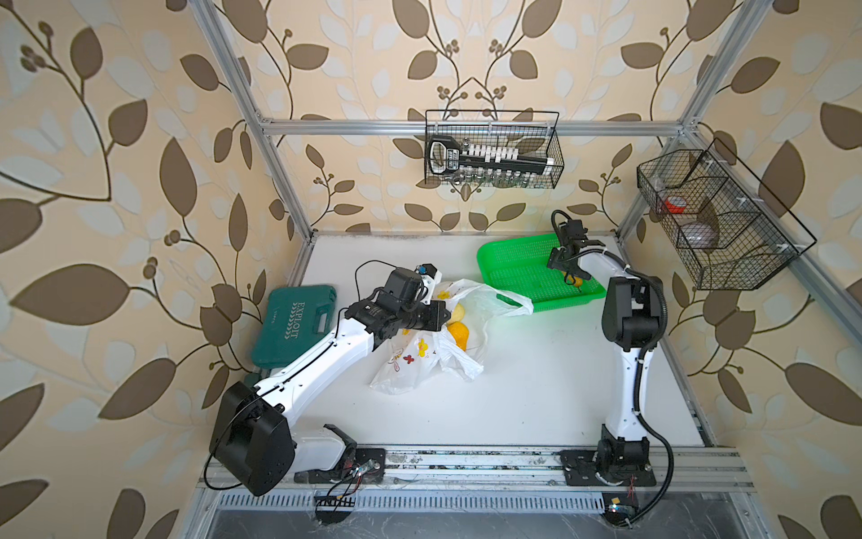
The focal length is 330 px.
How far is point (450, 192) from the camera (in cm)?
113.3
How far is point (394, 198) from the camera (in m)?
1.156
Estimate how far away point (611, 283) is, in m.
0.641
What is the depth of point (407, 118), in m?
0.939
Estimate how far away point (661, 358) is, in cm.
93.8
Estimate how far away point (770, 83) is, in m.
0.710
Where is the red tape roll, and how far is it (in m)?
(675, 205), 0.828 m
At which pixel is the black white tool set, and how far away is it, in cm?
(447, 155), 85.6 cm
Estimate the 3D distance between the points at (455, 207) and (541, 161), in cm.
40.5
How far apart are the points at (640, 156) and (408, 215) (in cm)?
77.9
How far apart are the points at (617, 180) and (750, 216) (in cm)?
43.5
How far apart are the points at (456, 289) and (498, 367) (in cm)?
25.6
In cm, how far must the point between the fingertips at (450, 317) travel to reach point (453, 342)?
7.6
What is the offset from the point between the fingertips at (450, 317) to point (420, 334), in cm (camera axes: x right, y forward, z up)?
-7.2, -0.9, -3.8
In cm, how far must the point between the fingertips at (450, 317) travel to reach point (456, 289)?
9.3
